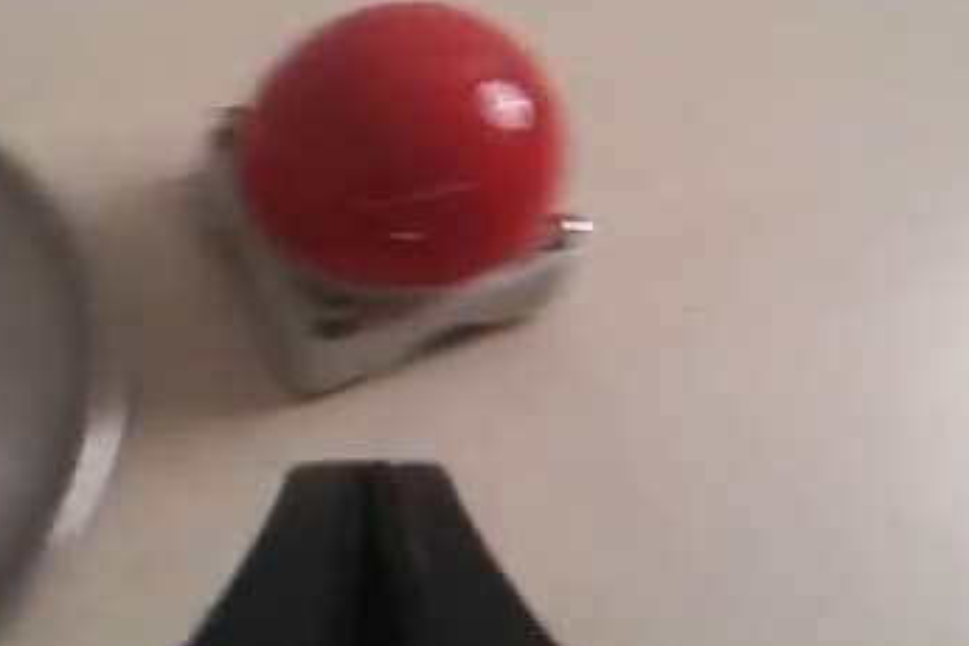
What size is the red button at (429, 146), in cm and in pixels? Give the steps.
True size ≈ 8.5 cm
Edge pixels: (237, 146), (563, 146)
Apparent size = 563 − 237 = 326 px
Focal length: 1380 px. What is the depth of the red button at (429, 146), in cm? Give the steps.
Distance = focal length × true size ÷ apparent size = 1380 × 8.5 ÷ 326 = 36.0 cm
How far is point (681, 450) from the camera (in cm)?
37.1
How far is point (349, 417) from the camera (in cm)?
36.1
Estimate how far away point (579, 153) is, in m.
0.44
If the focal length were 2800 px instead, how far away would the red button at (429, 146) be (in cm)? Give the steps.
Distance = focal length × true size ÷ apparent size = 2800 × 8.5 ÷ 326 = 73.0 cm
